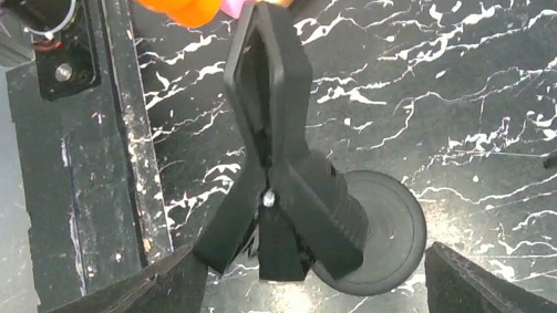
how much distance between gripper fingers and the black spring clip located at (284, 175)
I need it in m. 0.042 meters
